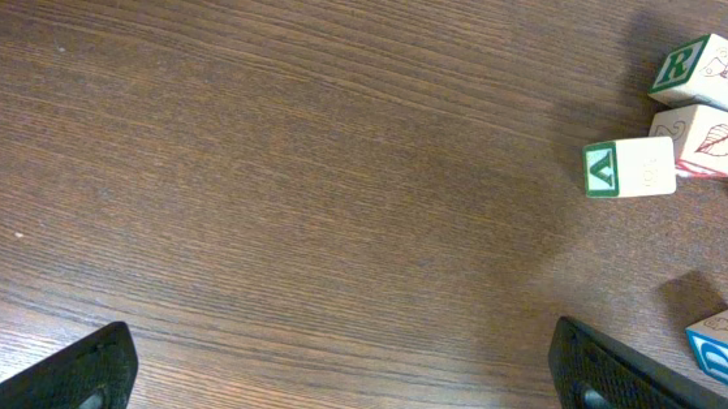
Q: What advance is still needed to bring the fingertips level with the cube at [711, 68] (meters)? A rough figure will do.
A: 0.16m
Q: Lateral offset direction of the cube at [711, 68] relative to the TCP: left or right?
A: Right
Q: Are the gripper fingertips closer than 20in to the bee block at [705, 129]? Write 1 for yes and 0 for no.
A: 1
